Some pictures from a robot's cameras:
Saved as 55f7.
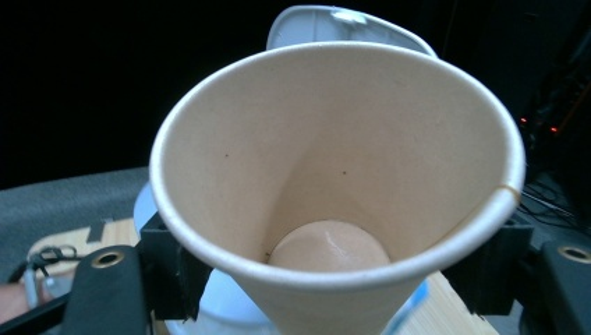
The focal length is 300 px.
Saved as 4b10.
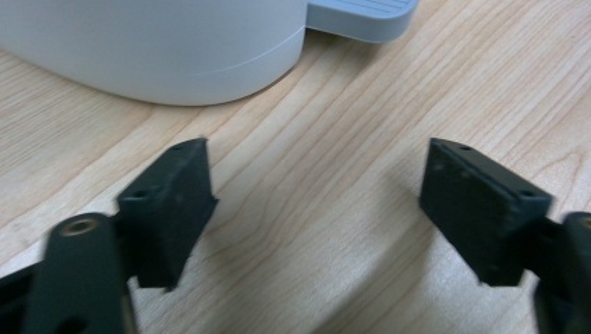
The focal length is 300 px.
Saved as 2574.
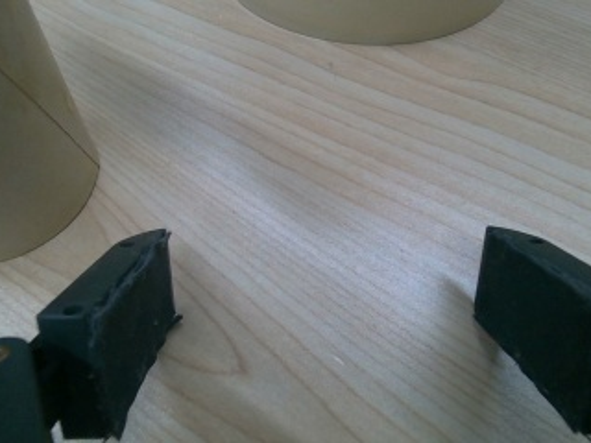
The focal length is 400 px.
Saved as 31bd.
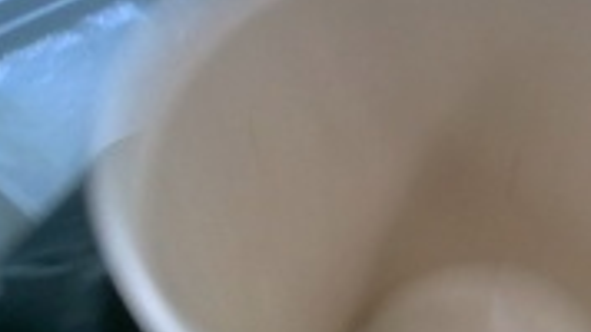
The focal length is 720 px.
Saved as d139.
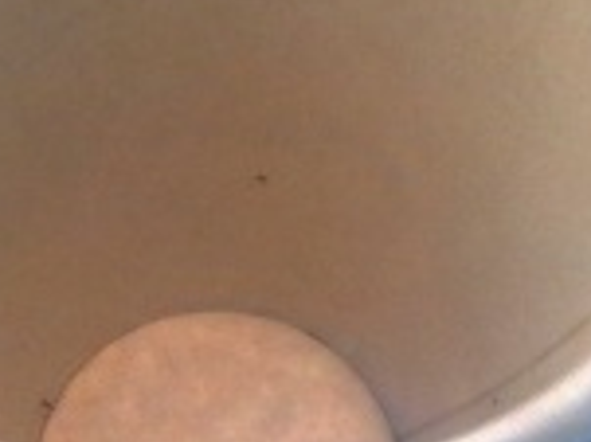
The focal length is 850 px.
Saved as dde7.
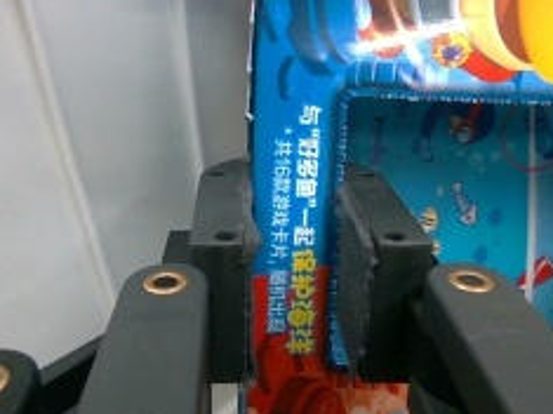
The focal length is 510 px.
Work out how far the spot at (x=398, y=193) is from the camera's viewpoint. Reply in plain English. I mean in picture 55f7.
The estimated depth of the spot at (x=398, y=193) from the camera is 10.9 cm.
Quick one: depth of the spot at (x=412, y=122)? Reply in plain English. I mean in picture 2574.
The spot at (x=412, y=122) sits 13.5 cm from the camera.
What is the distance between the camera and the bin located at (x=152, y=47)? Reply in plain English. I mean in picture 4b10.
The bin located at (x=152, y=47) lies at roughly 8.9 cm from the camera.
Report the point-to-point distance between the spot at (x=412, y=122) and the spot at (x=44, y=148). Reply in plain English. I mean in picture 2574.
Going straight from the spot at (x=412, y=122) to the spot at (x=44, y=148) covers 10.8 cm.
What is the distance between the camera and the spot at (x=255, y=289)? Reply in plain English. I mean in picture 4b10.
From the lens, the spot at (x=255, y=289) is about 9.2 cm away.
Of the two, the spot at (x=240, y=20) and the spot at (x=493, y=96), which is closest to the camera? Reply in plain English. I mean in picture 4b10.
When the spot at (x=240, y=20) and the spot at (x=493, y=96) are compared by distance to the camera, the closer is the spot at (x=240, y=20).
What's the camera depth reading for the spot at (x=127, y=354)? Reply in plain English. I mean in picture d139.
Judging by eye, the spot at (x=127, y=354) is 14.3 cm from the camera.
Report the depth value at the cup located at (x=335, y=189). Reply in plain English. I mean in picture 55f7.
In camera coordinates, the cup located at (x=335, y=189) has a depth of 13.6 cm.
